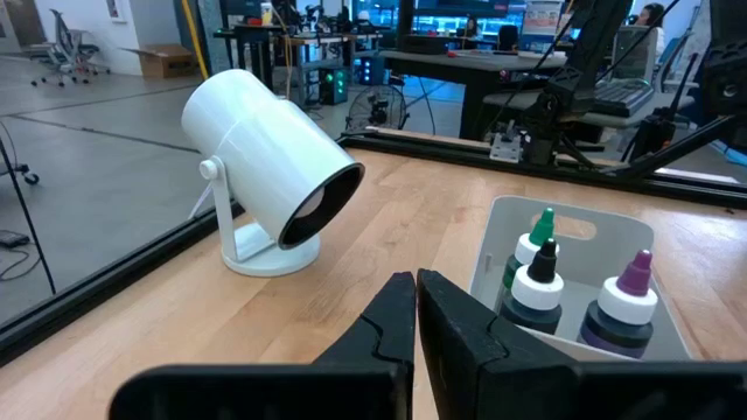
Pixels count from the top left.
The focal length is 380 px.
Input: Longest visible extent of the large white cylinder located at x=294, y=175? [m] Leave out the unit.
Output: 0.172
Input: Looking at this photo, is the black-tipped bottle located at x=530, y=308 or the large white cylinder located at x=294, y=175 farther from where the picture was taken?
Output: large white cylinder
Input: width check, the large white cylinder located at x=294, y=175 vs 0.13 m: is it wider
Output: no
